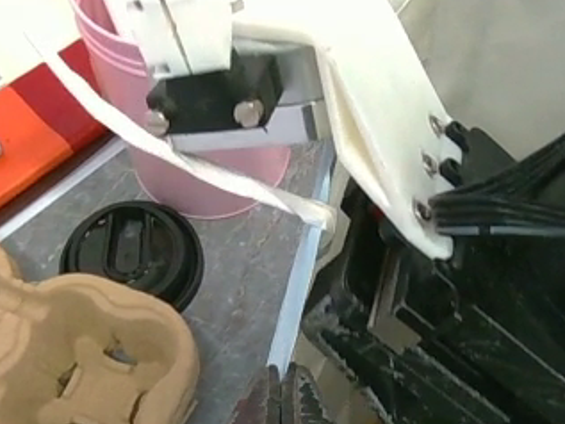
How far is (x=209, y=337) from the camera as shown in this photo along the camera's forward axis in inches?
16.36

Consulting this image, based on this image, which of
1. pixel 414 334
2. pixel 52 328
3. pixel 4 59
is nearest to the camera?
pixel 414 334

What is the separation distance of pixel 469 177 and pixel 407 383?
0.168ft

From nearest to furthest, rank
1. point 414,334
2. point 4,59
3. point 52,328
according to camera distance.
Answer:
point 414,334 → point 52,328 → point 4,59

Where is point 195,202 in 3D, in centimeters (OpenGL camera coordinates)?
(-5.5, 0.5, -44.3)

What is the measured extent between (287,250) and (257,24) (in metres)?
0.311

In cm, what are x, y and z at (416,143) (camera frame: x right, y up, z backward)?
(3.0, 1.5, -16.0)

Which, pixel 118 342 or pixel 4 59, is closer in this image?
pixel 118 342

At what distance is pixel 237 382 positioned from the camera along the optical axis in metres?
0.402

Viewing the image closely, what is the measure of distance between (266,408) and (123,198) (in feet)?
1.208

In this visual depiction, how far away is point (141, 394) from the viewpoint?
1.252ft

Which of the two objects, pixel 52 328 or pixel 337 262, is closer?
pixel 337 262

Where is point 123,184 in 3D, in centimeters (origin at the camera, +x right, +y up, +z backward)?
(-10.6, 1.8, -47.1)

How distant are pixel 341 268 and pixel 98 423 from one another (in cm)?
26.8

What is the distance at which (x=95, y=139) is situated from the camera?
0.487 metres

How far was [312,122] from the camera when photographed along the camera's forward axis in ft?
0.489

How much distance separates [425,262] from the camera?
0.471ft

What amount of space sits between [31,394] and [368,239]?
0.275 m

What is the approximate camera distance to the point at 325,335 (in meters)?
0.150

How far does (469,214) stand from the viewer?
0.147 meters

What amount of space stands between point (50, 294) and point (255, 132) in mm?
261

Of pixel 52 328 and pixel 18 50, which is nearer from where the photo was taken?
pixel 52 328

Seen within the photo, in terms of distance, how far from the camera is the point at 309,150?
482mm
